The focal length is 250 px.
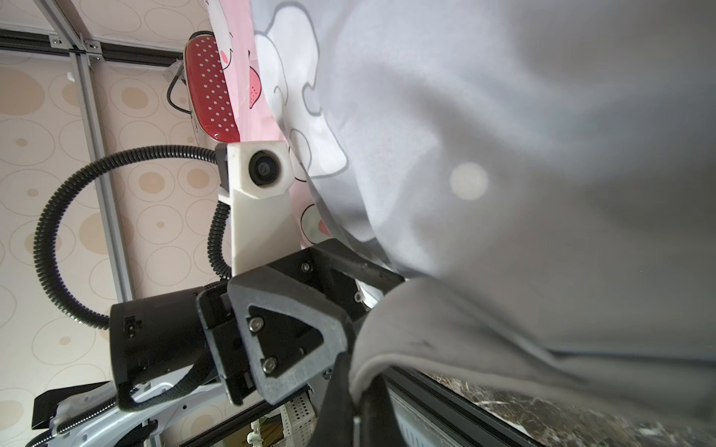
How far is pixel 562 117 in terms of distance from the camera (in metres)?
0.06

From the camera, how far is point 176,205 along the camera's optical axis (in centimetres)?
72.0

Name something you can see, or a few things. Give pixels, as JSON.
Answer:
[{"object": "grey pillowcase", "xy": [445, 309]}]

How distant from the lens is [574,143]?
0.202 ft

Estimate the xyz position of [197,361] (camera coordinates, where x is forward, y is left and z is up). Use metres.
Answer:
(0.190, 0.120, -0.098)

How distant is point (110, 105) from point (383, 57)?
899 mm

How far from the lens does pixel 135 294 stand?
26.05 inches

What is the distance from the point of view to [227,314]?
0.509 ft

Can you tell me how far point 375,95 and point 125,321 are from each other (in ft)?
0.72

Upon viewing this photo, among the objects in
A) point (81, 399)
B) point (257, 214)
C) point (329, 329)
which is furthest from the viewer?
point (81, 399)

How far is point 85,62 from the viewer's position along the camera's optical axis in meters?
0.62

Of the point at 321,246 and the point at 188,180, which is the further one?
the point at 188,180

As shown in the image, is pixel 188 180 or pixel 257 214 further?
pixel 188 180

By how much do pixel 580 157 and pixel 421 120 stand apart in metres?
0.04

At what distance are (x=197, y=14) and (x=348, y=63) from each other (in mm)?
824

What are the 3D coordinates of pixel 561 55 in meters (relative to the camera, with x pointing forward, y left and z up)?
(0.057, -0.047, 0.036)

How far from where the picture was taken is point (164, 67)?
70.1 centimetres

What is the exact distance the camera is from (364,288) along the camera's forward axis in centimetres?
14.7
